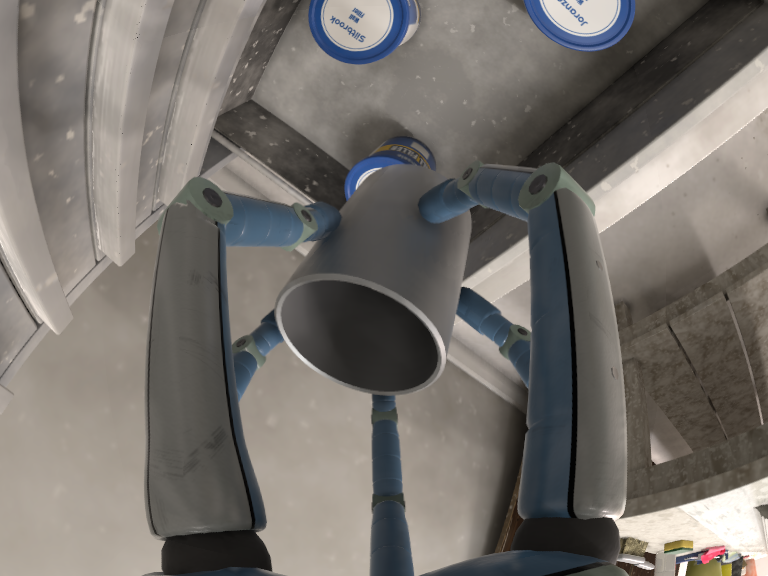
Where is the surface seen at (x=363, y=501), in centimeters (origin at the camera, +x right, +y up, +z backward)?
(-5.5, -57.6, -85.2)

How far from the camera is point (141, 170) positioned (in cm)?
27.5

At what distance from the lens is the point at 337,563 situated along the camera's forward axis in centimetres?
72.1

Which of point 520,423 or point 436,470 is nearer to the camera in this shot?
point 436,470

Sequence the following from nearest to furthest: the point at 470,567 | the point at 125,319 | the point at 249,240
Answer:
the point at 470,567 < the point at 249,240 < the point at 125,319

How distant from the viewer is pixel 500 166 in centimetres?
10.1

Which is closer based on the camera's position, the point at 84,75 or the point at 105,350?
the point at 84,75

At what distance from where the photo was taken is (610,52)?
0.323 m

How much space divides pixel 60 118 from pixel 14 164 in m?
0.064

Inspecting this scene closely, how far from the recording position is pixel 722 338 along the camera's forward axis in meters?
0.670

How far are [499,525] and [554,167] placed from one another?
135.5 centimetres

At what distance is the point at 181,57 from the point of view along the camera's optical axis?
21.5 centimetres

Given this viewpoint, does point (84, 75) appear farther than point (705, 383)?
No

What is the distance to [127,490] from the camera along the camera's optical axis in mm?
551

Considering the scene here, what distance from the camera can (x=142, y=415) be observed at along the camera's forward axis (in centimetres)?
65.4

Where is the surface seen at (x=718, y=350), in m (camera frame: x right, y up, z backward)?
(0.952, -0.178, -0.699)

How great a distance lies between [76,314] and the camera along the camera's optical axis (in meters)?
0.649

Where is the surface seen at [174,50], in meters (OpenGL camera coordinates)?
(-0.158, 0.179, -0.197)

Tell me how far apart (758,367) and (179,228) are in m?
1.389

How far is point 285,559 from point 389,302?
818mm

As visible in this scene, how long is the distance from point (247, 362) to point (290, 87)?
0.505 m

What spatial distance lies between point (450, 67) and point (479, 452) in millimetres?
1179

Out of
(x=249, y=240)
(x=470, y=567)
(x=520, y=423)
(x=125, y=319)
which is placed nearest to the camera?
(x=470, y=567)
